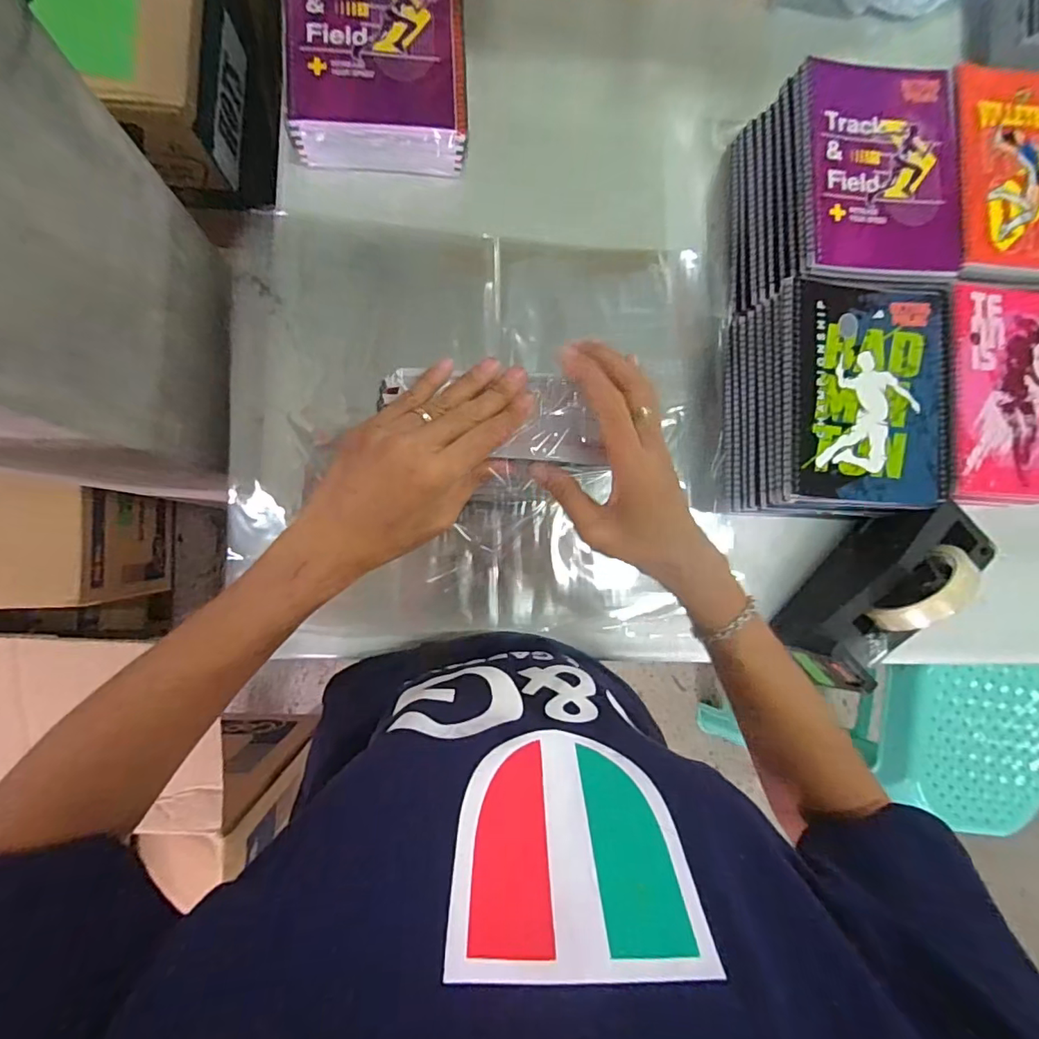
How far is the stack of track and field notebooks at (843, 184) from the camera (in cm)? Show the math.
Endpoints: (948, 72), (732, 312)
True span ≈ 33.0 cm
Apparent span = √((948 − 732)² + (312 − 72)²) = 323 px
Focal length ≈ 530 px
Distance = focal length × true span / apparent span = 530 × 33.0 / 323 = 54.1 cm
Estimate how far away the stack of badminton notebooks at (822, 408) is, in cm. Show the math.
Endpoints: (835, 280), (835, 511)
True span ≈ 22.8 cm
Apparent span = 511 − 280 = 231 px
Distance = focal length × true span / apparent span = 530 × 22.8 / 231 = 52.3 cm
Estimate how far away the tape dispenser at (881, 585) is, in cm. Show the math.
Endpoints: (961, 508), (802, 667)
True span ≈ 21.8 cm
Apparent span = √((961 − 802)² + (667 − 508)²) = 225 px
Distance = focal length × true span / apparent span = 530 × 21.8 / 225 = 51.4 cm
